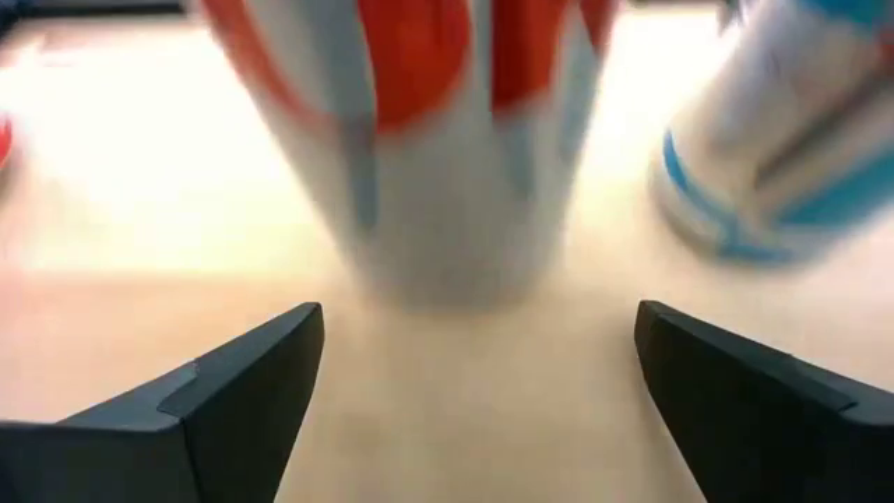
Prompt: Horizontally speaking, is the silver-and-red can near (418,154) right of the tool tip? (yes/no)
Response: no

